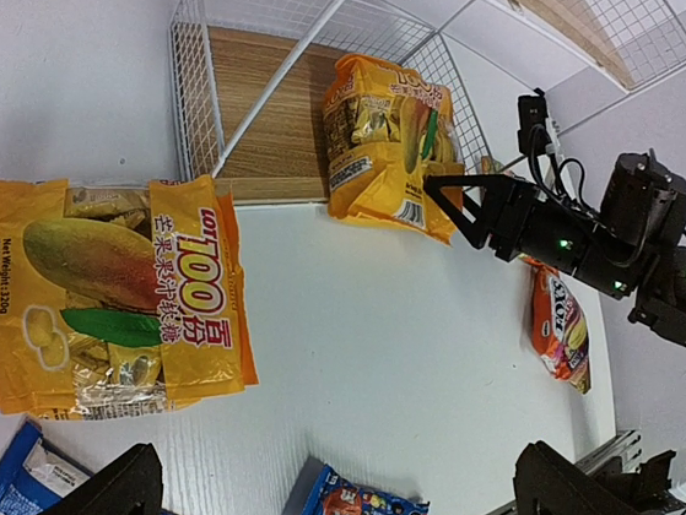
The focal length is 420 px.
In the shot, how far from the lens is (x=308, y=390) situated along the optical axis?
31.4 centimetres

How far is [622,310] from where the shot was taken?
665 millimetres

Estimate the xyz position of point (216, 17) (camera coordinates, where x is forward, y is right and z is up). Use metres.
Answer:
(0.359, -0.126, 0.241)

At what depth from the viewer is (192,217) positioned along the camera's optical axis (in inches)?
8.87

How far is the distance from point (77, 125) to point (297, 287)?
0.220 meters

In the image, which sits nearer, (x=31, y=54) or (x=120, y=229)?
(x=120, y=229)

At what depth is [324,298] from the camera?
34.7cm

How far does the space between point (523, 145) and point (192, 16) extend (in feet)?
1.048

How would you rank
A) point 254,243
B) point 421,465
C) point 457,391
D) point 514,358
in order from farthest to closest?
point 514,358
point 457,391
point 421,465
point 254,243

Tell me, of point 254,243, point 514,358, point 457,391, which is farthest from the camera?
point 514,358

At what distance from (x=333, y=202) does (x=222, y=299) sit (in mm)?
155

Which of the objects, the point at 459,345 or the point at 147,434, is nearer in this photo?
the point at 147,434

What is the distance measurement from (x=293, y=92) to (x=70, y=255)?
0.876 ft

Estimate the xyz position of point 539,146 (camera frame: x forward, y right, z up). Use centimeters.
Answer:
(32.2, 16.8, 9.5)

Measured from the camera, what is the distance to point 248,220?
329 millimetres

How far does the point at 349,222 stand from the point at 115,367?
0.239 m

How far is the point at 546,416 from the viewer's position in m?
0.482

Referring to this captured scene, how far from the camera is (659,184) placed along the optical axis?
23.7cm

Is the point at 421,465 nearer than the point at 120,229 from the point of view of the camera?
No

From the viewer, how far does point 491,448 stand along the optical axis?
408 millimetres

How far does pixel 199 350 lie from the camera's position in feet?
0.697

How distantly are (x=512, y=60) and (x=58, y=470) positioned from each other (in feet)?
3.029

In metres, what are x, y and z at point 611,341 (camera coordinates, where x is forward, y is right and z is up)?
(0.678, 0.516, -0.161)
